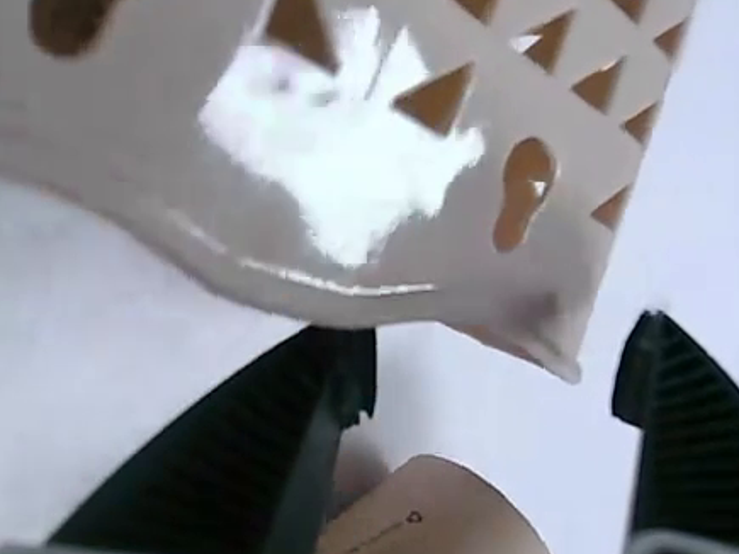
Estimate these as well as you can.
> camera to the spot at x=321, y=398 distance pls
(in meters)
0.112
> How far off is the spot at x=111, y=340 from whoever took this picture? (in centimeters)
15.6
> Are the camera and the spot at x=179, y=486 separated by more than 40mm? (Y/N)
Y
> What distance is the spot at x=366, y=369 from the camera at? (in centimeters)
13.0
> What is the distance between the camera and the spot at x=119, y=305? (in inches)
6.1
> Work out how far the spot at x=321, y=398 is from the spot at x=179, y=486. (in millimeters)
25
